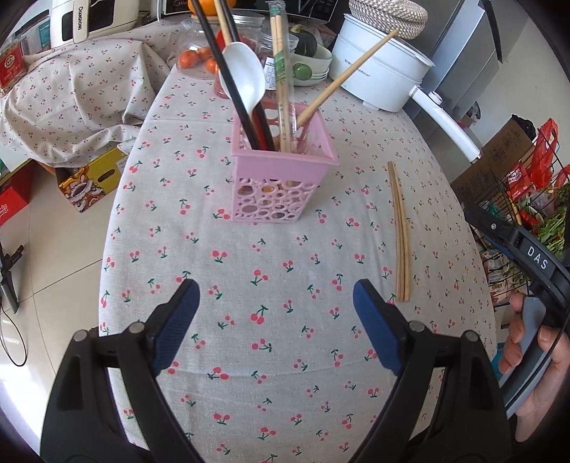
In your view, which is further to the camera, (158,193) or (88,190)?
(88,190)

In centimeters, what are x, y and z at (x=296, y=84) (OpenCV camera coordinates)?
(4.1, -26.8, 36.1)

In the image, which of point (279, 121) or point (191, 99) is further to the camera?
point (191, 99)

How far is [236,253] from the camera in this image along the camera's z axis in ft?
0.671

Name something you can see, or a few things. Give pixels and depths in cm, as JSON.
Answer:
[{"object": "pink perforated holder", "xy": [280, 180], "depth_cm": 16.6}, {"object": "white spoon", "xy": [244, 77], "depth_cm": 13.5}, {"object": "cherry-print tablecloth", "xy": [285, 271], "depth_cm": 20.7}]

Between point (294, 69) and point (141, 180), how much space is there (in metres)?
0.282

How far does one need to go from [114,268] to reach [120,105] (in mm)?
438

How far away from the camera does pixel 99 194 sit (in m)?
0.475

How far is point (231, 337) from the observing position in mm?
167

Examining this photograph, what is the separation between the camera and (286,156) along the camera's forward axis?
0.140 meters

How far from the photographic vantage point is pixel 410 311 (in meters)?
0.213

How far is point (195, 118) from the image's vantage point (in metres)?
0.272

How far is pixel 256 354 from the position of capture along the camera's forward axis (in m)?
0.165

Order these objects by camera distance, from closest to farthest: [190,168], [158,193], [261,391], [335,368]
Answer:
[261,391] → [335,368] → [158,193] → [190,168]

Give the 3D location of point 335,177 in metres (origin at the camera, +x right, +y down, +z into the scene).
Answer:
(0.080, -0.062, 0.281)

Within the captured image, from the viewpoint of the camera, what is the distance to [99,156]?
1.316 feet

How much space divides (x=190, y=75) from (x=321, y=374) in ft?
1.604

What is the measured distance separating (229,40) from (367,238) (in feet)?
0.820
